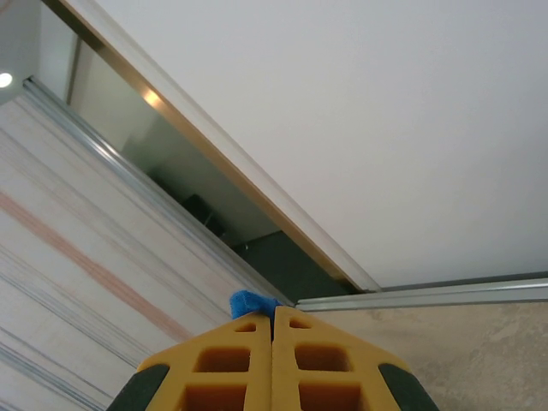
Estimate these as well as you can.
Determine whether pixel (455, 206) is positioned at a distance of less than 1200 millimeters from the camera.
yes
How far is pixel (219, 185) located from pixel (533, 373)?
3173 millimeters
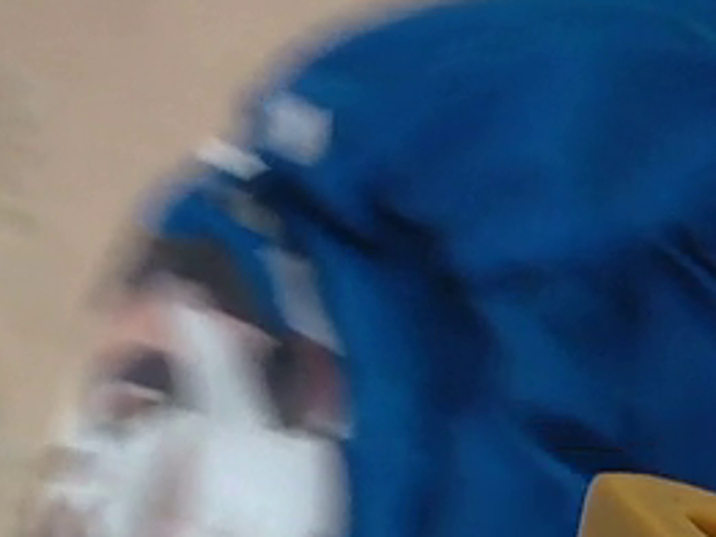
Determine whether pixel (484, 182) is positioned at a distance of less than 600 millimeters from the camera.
yes
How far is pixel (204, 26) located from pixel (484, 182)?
233 millimeters
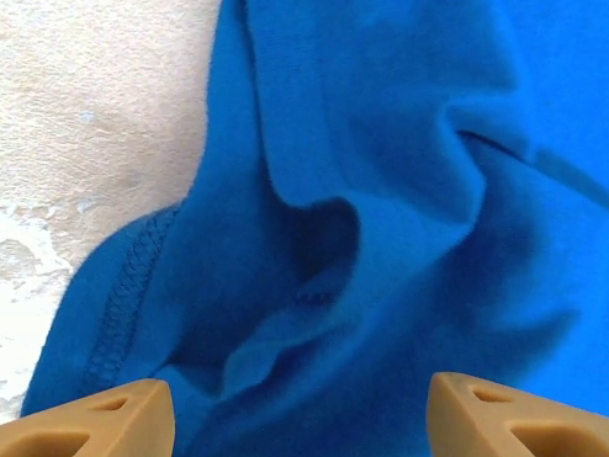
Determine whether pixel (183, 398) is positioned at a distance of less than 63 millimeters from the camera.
no
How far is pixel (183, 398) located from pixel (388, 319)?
50 millimeters
